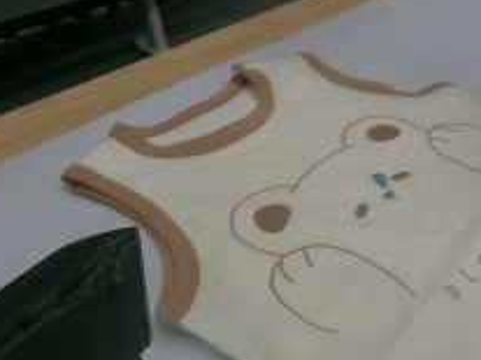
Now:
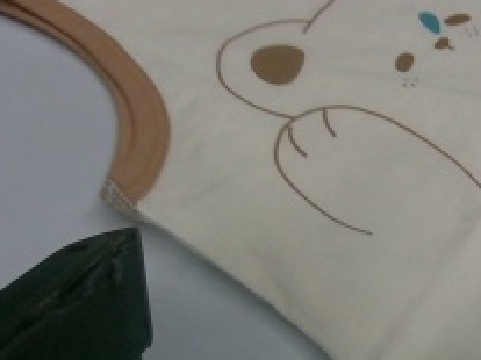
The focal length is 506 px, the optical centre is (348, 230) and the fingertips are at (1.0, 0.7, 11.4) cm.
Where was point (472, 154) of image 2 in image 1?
[408, 273]
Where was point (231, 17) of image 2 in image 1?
[240, 186]
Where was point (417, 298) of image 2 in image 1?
out of view
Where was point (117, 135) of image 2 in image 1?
[164, 276]
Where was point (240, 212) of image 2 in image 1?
[248, 322]
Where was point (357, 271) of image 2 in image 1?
[326, 357]
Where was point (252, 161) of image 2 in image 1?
[255, 287]
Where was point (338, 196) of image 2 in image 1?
[314, 307]
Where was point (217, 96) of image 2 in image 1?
[231, 243]
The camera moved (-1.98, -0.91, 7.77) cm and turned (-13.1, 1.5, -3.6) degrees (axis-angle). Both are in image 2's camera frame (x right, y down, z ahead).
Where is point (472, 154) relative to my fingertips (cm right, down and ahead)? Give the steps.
In image 1: (408, 273)
Lens distortion: small
Without the rotation = (408, 273) rotated by (13.1, -1.5, 3.6) degrees = (396, 160)
Parallax in x = 396 - 472 = -76 px
Pixels from centre = 396 - 348 = 48 px
Depth = (focal length × move right - pixels from centre × move ahead) / parallax = (506 × (-1.98) - 48 × 7.77) / (-76) = (-1001.88 - 372.96) / (-76) = -1374.84 / (-76) = 18.1 cm
Right of the camera = (x - centre x) × depth / focal length = (472 - 348) × 18.1 / 506 = 4.4 cm
Down from the camera = (y - centre y) × depth / focal length = (154 - 230) × 18.1 / 506 = -2.7 cm
From the fingertips = (right, down, depth) - fingertips = (4.4, -2.7, 18.1) - (1.0, 0.7, 11.4) = (3.4, -3.4, 6.7) cm
Between the fingers? no
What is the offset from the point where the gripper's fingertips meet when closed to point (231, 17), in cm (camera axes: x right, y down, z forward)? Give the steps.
In image 1: (240, 186)
Lens distortion: small
Without the rotation = (240, 186) rotated by (13.1, -1.5, 3.6) degrees = (227, 57)
Parallax in y = 57 - 17 = 40 px
Pixels from centre = 57 - 230 = -173 px
Depth = (focal length × move down - pixels from centre × move ahead) / parallax = (506 × (-0.91) - (-173) × 7.77) / 40 = (-460.46 - (-1344.21)) / 40 = 883.75 / 40 = 22.1 cm
Right of the camera = (x - centre x) × depth / focal length = (231 - 348) × 22.1 / 506 = -5.1 cm
Down from the camera = (y - centre y) × depth / focal length = (17 - 230) × 22.1 / 506 = -9.3 cm
From the fingertips = (right, down, depth) - fingertips = (-5.1, -9.3, 22.1) - (1.0, 0.7, 11.4) = (-6.1, -10.0, 10.7) cm
Between the fingers? no
